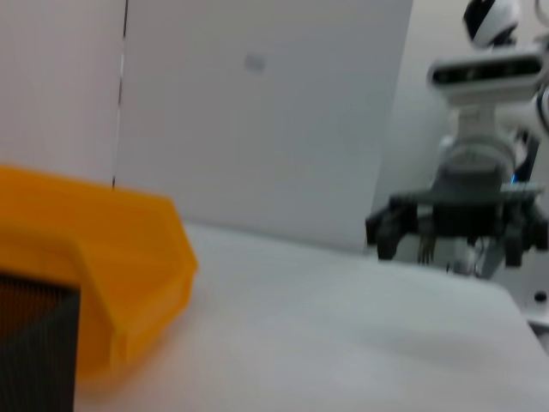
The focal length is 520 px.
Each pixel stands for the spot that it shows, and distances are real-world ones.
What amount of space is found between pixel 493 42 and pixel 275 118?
1389 millimetres

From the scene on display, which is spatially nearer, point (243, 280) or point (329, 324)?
point (329, 324)

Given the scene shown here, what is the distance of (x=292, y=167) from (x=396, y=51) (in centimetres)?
21.7

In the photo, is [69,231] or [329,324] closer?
[69,231]

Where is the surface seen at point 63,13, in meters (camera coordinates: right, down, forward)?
(-0.245, -0.232, 0.628)

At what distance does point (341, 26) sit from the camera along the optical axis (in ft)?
2.38

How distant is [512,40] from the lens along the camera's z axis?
5.987 feet

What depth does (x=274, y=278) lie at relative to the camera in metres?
0.64

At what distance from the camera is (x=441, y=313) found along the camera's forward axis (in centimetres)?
61.0

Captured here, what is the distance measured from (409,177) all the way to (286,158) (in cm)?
175.3

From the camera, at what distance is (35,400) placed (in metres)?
0.26

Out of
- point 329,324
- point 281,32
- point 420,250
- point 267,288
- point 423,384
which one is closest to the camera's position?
point 423,384

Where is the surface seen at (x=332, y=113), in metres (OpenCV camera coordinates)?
(0.091, -0.136, 0.750)

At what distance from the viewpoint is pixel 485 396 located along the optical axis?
0.45 m

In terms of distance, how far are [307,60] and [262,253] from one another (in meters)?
0.28

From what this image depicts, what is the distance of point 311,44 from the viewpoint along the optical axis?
73.5 centimetres

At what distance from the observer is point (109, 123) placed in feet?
2.58

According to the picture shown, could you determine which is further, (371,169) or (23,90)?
(371,169)

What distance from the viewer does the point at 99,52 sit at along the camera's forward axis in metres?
0.72

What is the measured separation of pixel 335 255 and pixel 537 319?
5.107 ft

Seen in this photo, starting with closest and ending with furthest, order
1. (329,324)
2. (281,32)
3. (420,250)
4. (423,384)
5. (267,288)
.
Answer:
1. (423,384)
2. (329,324)
3. (267,288)
4. (281,32)
5. (420,250)

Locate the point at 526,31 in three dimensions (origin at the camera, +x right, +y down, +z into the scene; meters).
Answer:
(1.033, -0.711, 2.115)

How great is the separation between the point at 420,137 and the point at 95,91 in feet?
6.17
